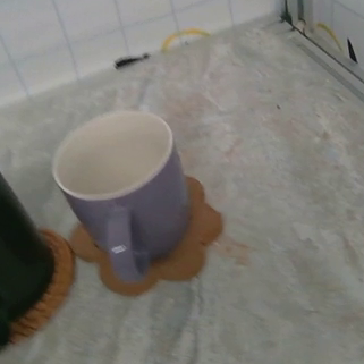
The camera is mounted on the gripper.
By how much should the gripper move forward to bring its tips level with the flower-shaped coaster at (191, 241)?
About 20.6cm along the axis.
